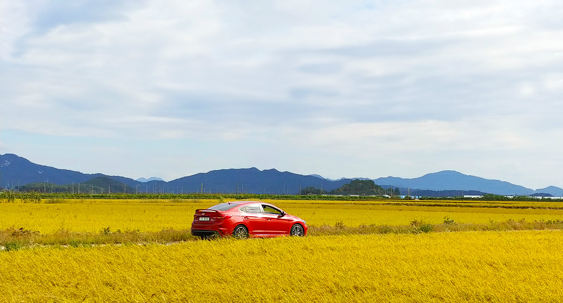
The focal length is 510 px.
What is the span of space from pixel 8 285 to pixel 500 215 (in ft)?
185

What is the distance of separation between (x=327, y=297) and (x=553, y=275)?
25.6 ft

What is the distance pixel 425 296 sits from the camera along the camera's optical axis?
480 inches

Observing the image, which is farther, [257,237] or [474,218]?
[474,218]

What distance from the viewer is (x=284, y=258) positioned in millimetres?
17172

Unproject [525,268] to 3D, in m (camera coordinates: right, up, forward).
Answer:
(7.92, -3.79, 16.56)

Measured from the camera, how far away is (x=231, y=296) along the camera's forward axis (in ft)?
39.1

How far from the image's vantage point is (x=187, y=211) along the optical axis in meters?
55.4

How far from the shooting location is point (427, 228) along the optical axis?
3167 cm

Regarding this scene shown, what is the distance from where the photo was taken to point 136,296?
1173cm

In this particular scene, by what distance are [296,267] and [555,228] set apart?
3033cm

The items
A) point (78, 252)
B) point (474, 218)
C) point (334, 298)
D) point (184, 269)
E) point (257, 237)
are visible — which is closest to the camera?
point (334, 298)

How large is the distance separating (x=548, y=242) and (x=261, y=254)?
592 inches

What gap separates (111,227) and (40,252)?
14.7 m

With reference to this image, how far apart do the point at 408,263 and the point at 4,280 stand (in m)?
12.0

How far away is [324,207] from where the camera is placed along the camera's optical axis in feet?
245

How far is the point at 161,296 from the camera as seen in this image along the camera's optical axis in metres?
11.7

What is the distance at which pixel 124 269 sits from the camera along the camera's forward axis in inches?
587

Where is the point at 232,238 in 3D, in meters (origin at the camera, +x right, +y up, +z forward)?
(-2.11, -3.71, 21.78)

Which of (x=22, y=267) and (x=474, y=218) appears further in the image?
(x=474, y=218)

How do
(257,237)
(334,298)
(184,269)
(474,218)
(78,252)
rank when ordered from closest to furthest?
1. (334,298)
2. (184,269)
3. (78,252)
4. (257,237)
5. (474,218)

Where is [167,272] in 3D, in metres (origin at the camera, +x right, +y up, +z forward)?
(-3.23, -3.44, 14.51)

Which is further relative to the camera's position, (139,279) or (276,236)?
(276,236)
